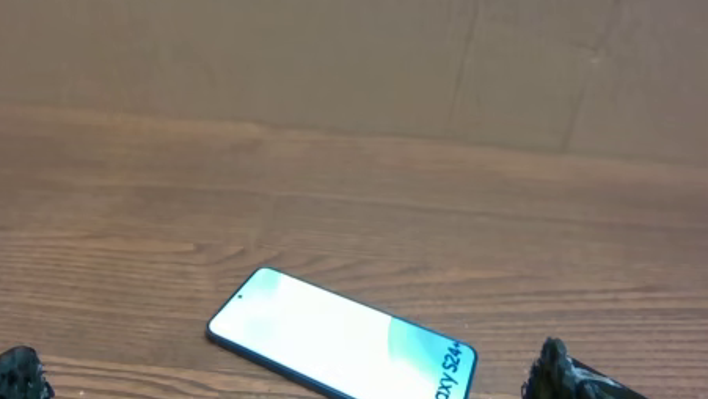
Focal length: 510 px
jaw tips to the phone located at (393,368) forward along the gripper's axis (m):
0.155
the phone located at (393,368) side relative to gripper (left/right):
right
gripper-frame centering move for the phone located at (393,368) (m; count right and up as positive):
0.058, -0.152
